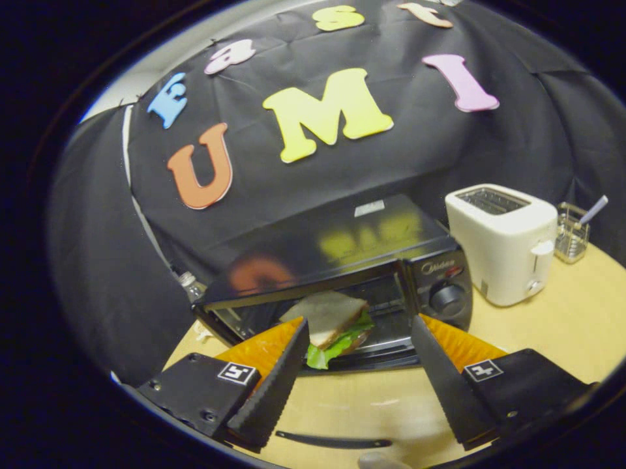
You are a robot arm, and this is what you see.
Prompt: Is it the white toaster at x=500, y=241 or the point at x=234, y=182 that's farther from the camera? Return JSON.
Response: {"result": "point at x=234, y=182"}

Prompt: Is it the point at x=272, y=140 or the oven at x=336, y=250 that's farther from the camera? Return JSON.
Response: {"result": "point at x=272, y=140"}

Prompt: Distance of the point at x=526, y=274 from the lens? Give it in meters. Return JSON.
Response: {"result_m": 0.171}

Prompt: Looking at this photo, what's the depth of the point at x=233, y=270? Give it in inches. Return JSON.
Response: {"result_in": 12.6}

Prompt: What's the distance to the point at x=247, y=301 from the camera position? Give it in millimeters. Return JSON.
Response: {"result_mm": 215}

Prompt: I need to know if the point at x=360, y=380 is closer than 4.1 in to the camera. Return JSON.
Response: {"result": false}

